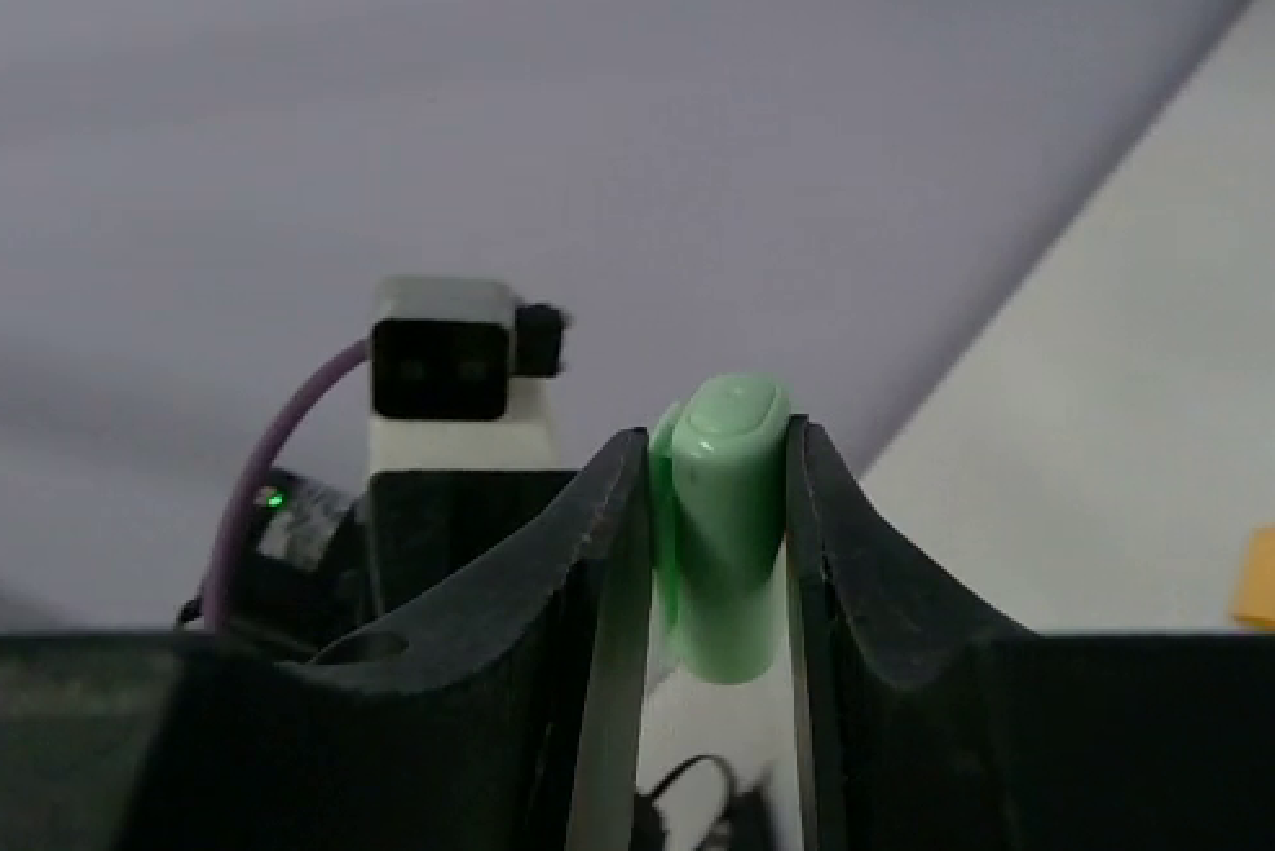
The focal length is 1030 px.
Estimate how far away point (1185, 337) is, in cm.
54.2
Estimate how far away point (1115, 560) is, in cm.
48.6
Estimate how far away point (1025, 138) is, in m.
0.710
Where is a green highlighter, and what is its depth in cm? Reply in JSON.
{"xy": [720, 446], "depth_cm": 13.9}
